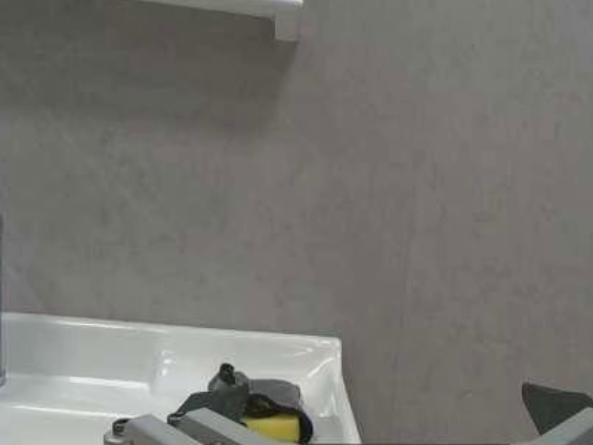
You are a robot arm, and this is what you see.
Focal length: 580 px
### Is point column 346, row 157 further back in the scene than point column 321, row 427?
yes

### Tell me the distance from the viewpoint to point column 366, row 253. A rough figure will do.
74 centimetres

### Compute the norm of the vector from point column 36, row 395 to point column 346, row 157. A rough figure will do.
45 centimetres

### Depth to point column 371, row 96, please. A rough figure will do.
74 centimetres

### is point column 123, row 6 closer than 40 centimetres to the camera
no

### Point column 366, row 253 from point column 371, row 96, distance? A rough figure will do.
20 centimetres

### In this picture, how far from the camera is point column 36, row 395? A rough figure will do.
66 centimetres

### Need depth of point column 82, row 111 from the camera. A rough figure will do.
73 centimetres

